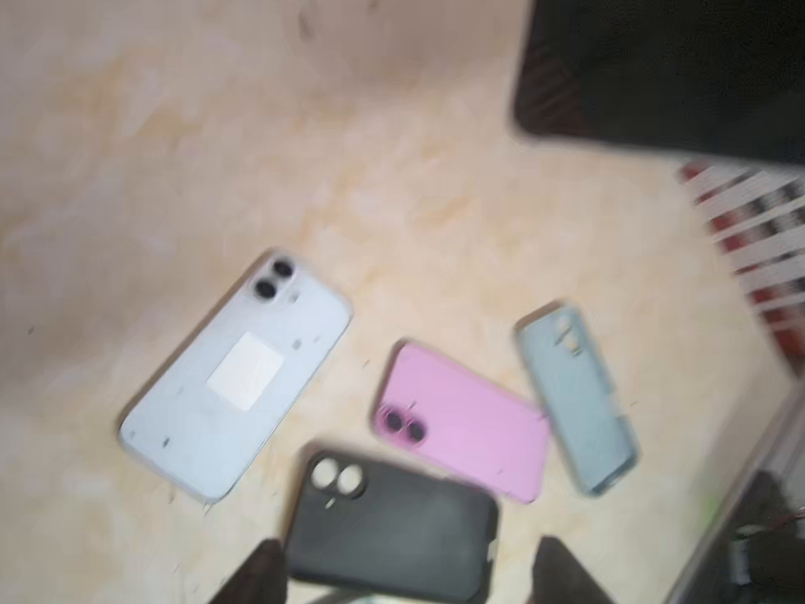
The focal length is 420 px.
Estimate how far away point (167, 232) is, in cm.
27.6
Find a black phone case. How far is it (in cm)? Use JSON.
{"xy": [403, 538], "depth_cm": 29.0}
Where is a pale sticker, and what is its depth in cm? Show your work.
Pixel: (246, 372)
Edge pixels: (226, 357), (265, 387)
Apparent size = √((265 − 226)² + (387 − 357)²) = 49 px
True size ≈ 3.0 cm
Depth = focal length × true size ÷ apparent size = 420 × 3.0 ÷ 49 = 25.7 cm
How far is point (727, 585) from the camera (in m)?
0.375
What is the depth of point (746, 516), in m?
0.425
